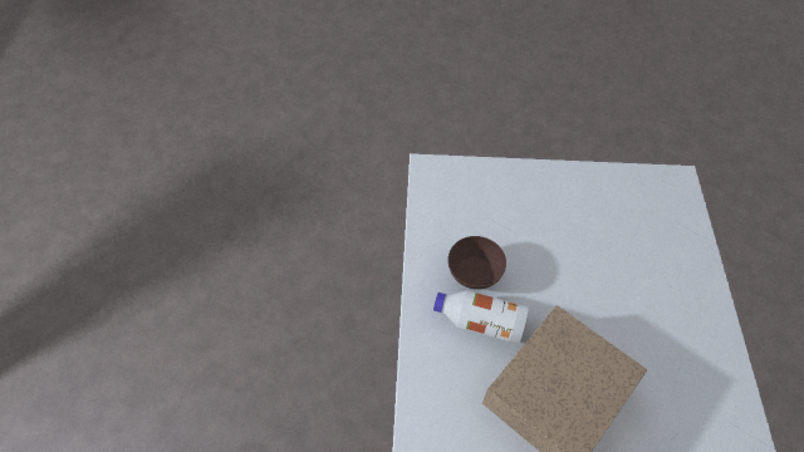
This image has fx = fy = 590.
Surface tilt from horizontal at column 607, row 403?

0 deg.

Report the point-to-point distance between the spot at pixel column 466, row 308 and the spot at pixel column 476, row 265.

11.7 centimeters.

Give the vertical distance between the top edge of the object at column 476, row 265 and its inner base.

3.7 centimeters.

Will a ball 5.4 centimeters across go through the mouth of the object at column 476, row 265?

Yes.

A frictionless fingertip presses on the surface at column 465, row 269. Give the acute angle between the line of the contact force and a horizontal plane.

89 deg.

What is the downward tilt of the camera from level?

56 deg.

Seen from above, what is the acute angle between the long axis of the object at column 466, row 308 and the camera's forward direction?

73 deg.

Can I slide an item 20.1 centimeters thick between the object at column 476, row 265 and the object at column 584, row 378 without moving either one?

No.

